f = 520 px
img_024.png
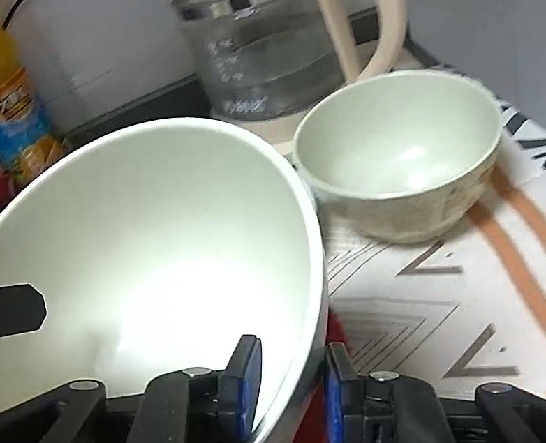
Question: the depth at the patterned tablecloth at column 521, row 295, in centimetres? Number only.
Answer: 32

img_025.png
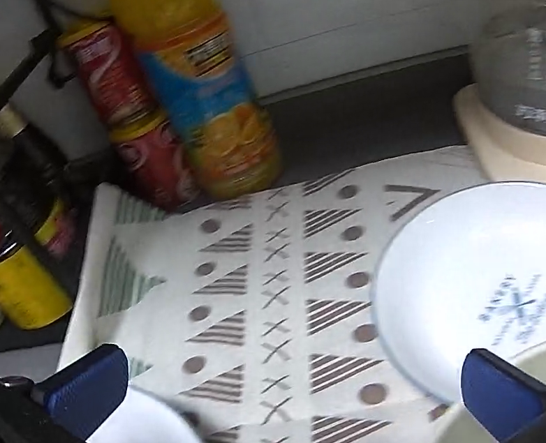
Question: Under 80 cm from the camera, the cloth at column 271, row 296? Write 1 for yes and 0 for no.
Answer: 1

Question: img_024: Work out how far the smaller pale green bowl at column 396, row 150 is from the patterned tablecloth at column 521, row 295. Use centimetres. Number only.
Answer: 18

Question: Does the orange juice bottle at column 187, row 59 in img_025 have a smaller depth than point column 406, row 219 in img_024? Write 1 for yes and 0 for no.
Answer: 0

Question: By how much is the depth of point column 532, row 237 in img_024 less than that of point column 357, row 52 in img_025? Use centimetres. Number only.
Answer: 15

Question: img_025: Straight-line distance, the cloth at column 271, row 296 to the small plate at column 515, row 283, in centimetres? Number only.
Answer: 18

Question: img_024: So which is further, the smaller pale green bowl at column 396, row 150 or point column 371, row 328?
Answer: smaller pale green bowl at column 396, row 150

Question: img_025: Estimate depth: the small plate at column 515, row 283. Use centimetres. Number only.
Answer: 32

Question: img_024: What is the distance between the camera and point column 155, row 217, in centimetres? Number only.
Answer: 20

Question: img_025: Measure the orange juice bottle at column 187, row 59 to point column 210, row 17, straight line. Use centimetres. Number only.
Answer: 4

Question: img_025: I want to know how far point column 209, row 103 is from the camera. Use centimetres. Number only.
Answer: 42

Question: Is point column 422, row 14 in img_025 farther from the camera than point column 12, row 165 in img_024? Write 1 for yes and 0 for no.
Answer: 0

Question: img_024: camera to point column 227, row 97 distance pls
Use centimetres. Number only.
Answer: 47

